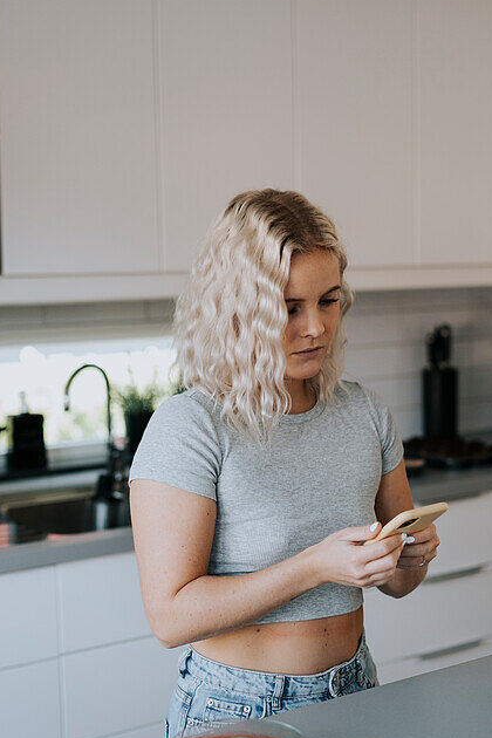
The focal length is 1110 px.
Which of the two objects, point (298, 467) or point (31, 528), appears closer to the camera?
point (298, 467)

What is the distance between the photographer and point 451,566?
3.21m

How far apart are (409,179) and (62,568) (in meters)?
1.60

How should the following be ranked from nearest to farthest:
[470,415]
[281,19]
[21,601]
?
[21,601] → [281,19] → [470,415]

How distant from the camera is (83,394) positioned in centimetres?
319

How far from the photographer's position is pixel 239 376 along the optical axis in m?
1.63

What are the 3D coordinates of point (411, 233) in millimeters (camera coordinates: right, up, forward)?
(503, 410, 3372)

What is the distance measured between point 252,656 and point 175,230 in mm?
1507

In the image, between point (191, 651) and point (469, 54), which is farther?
point (469, 54)

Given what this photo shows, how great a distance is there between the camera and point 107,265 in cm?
279

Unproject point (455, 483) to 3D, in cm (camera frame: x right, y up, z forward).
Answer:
(60, -33, 316)

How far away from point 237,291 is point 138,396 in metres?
1.65

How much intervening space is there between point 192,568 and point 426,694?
38 cm

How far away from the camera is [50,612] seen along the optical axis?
2501mm

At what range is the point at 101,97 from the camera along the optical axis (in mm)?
2751

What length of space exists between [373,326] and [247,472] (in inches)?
84.9

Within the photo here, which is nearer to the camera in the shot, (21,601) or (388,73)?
(21,601)

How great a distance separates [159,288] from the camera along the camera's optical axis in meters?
2.88

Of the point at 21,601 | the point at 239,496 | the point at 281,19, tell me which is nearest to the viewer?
the point at 239,496

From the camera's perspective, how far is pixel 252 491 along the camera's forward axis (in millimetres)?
1635

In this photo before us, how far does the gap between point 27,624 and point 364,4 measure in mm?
1957

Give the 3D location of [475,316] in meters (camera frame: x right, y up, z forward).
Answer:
(0.83, 0.19, 4.01)

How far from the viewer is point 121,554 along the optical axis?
259 cm
